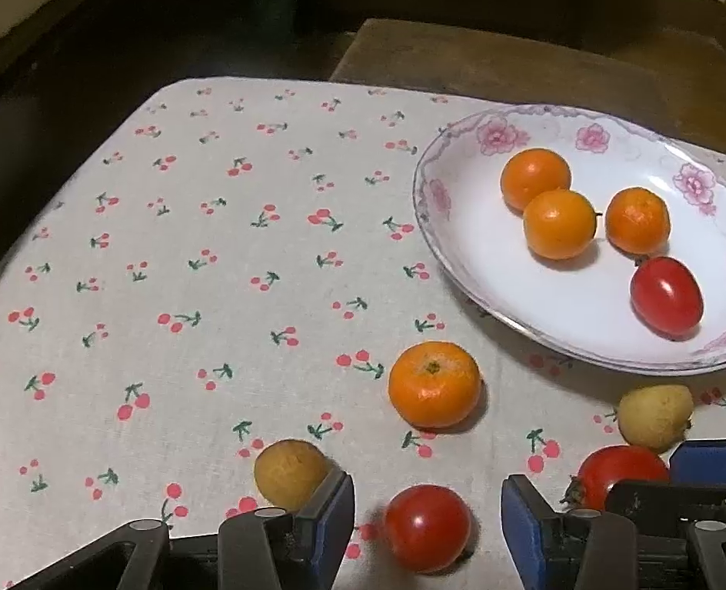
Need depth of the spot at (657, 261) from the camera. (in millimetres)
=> around 230 millimetres
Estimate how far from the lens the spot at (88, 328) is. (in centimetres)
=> around 23.9 centimetres
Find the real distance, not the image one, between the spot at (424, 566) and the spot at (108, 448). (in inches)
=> around 5.0 inches
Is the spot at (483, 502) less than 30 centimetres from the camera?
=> yes
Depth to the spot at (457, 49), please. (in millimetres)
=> around 454 millimetres
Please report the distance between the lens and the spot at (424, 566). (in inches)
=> around 6.5 inches
